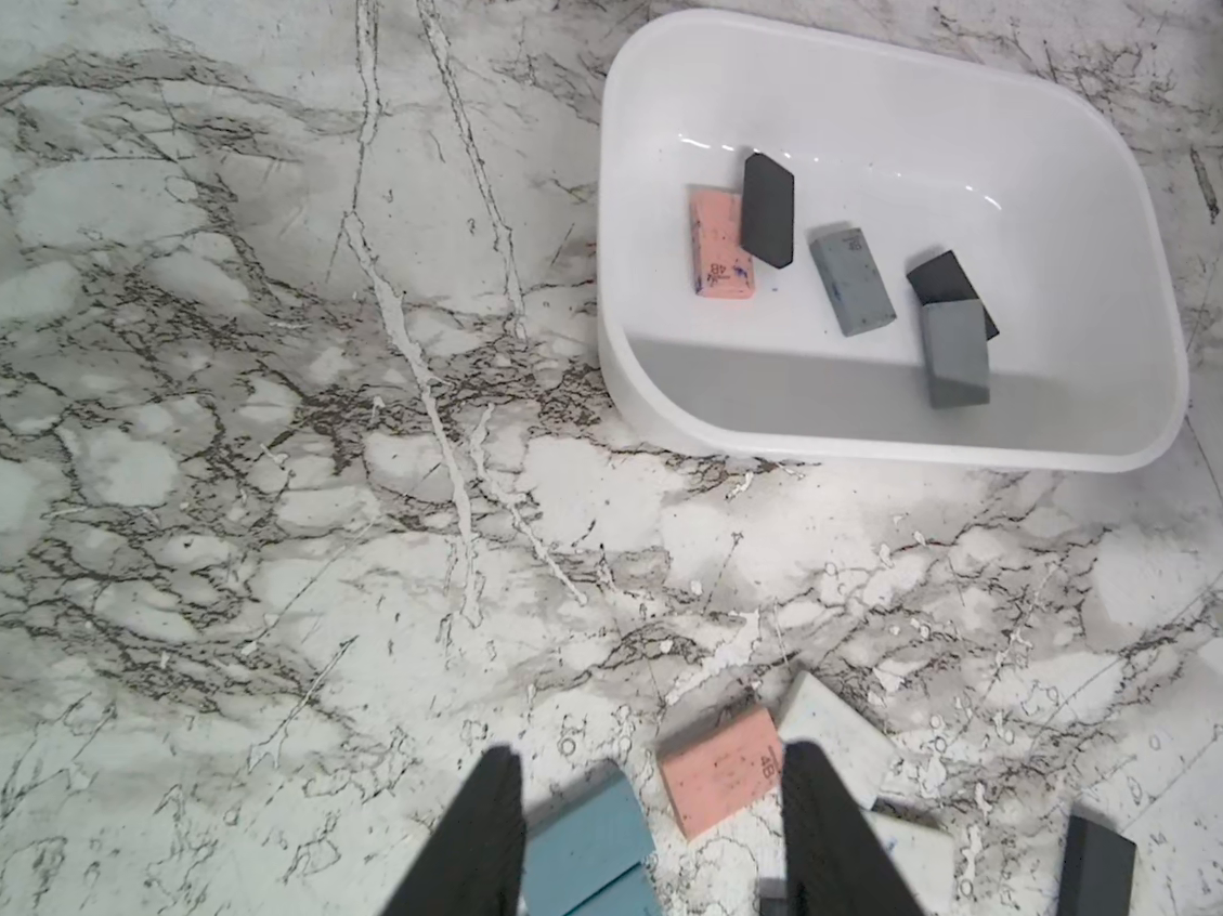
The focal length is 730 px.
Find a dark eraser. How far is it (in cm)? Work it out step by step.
Pixel: (765, 187)
Opposite edges: (766, 261), (768, 157)
Apparent span = √((768 − 766)² + (261 − 157)²) = 104 px
Actual span ≈ 4.5 cm
Distance = focal length × actual span ÷ apparent span = 730 × 4.5 ÷ 104 = 31.6 cm
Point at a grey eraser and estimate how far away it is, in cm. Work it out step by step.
Pixel: (845, 260)
Opposite edges: (833, 232), (871, 329)
Apparent span = √((871 − 833)² + (329 − 232)²) = 104 px
Actual span ≈ 4.4 cm
Distance = focal length × actual span ÷ apparent span = 730 × 4.4 ÷ 104 = 30.9 cm
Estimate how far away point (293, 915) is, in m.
0.218
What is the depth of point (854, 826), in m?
0.077
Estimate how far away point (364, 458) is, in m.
0.259
